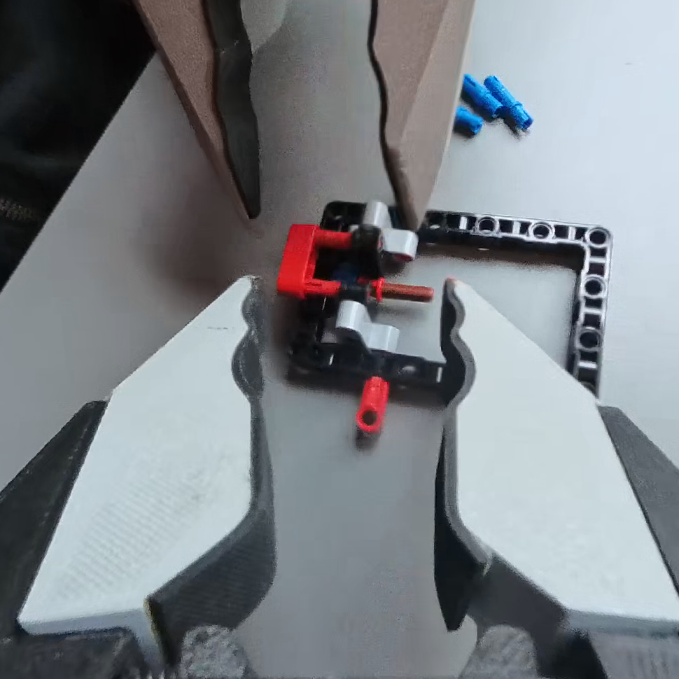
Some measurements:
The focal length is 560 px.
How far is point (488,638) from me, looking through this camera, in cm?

5.9 centimetres.

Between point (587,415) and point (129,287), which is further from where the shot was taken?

Point (129,287).

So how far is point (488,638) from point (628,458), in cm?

3.8 centimetres.

